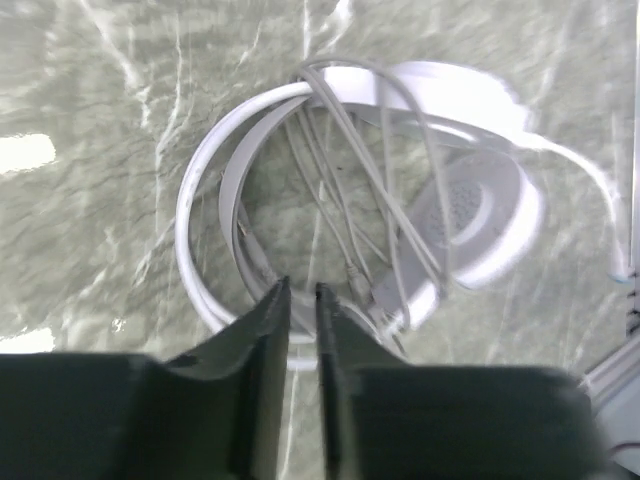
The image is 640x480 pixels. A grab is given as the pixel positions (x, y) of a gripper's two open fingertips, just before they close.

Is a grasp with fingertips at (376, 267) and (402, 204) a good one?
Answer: Yes

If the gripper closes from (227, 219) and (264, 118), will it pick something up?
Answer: No

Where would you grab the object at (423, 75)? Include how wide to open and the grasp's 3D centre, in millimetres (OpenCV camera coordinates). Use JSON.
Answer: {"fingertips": [[335, 208], [389, 185]], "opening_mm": 42, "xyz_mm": [28, -29, 244]}

